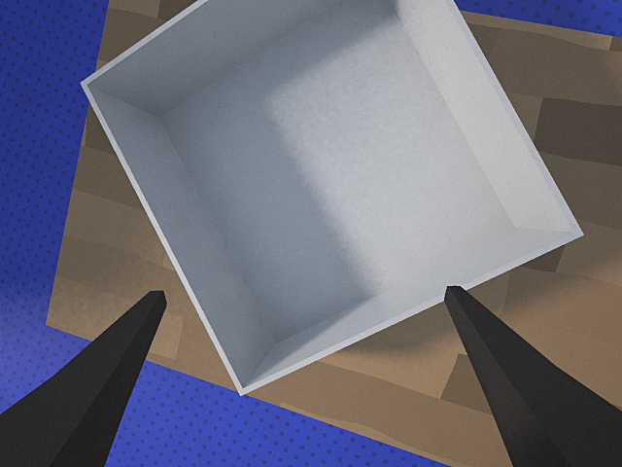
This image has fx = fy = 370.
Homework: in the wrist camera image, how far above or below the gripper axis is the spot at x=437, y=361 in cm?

down by 15.8 centimetres

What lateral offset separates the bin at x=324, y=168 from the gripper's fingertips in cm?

right by 1.5 centimetres

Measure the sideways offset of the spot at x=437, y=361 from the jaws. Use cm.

right by 10.1 centimetres

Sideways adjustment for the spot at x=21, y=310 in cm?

left by 26.4 centimetres

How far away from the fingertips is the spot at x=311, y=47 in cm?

23.8 centimetres

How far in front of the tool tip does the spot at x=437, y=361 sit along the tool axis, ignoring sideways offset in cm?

10.7 centimetres

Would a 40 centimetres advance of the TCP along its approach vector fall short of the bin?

no

